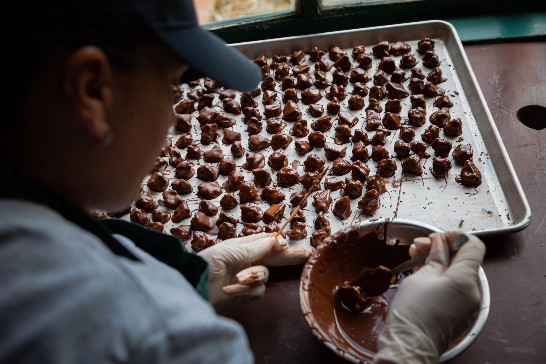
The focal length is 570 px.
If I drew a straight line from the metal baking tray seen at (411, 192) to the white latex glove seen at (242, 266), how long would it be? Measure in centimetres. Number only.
26.9
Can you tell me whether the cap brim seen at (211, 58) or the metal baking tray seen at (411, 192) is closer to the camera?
cap brim
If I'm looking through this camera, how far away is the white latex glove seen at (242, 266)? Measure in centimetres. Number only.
71.3
